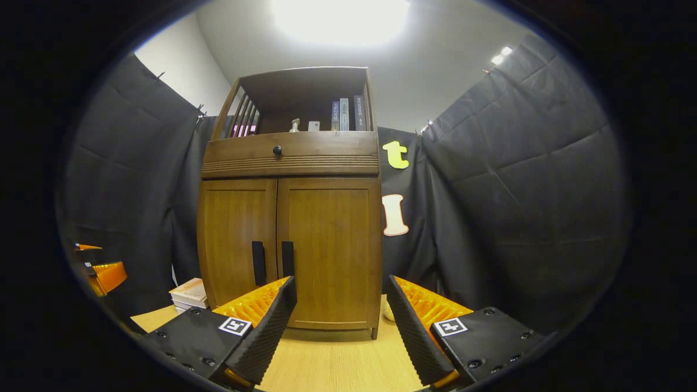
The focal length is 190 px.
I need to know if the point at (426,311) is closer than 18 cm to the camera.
Yes

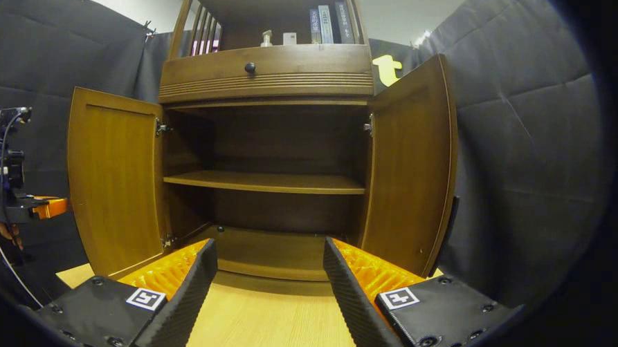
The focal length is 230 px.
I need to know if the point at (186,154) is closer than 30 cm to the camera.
No

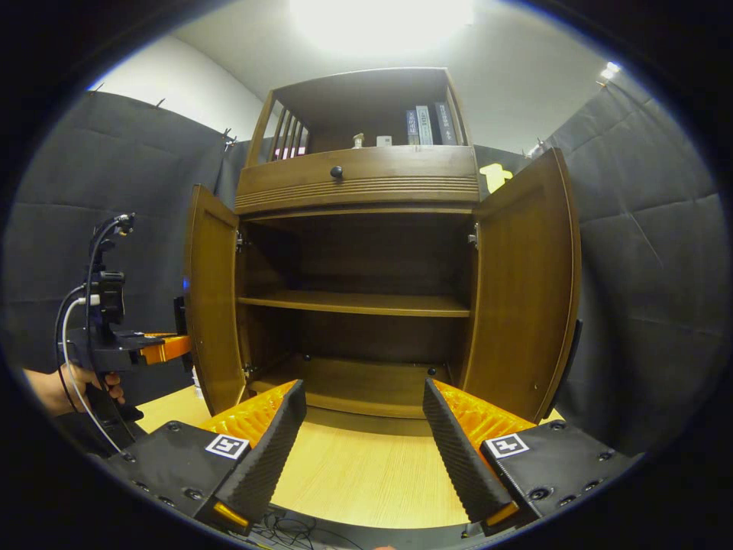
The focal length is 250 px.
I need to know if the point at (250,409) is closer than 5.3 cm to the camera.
No

